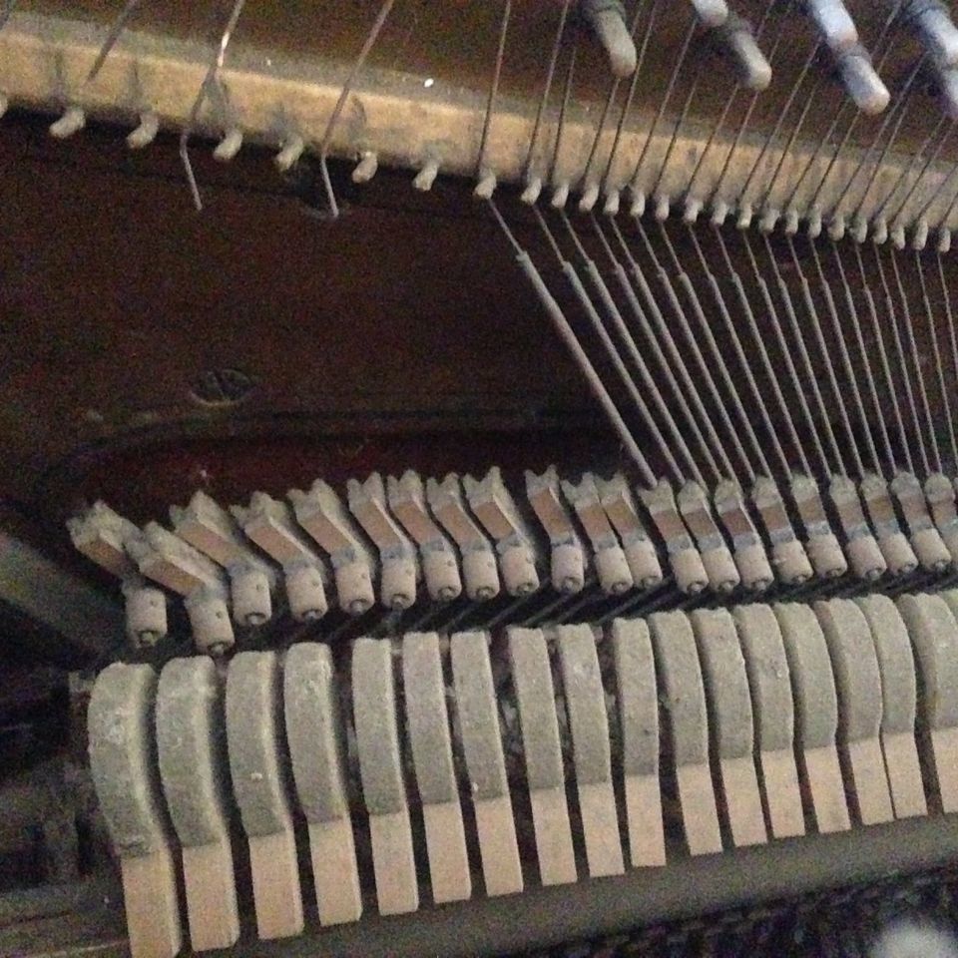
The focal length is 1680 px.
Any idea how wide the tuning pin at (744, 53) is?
0.007 meters
